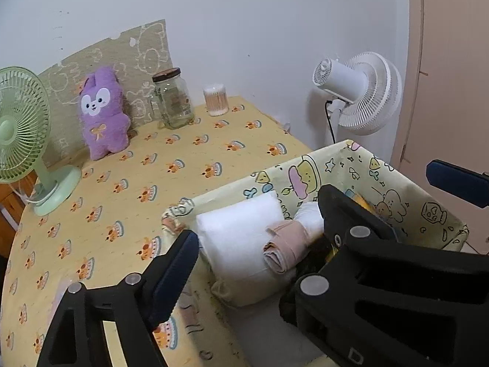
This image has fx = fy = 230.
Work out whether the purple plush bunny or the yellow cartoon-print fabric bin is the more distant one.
The purple plush bunny.

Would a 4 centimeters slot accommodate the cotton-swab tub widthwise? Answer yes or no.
No.

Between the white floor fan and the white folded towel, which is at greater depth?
The white floor fan.

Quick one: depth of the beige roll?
16.0 centimeters.

